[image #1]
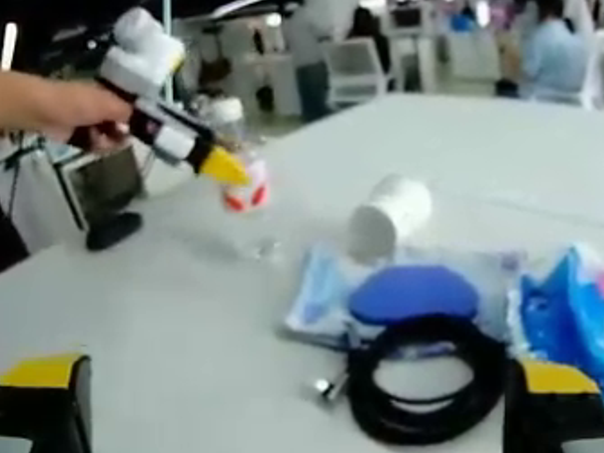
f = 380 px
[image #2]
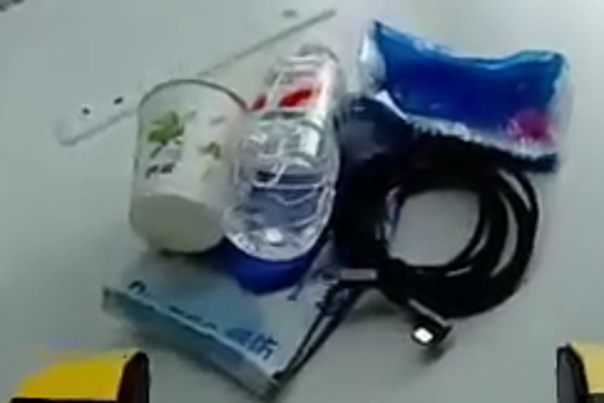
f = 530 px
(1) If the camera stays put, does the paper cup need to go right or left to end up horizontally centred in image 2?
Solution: Right.
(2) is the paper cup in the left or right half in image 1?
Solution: Right.
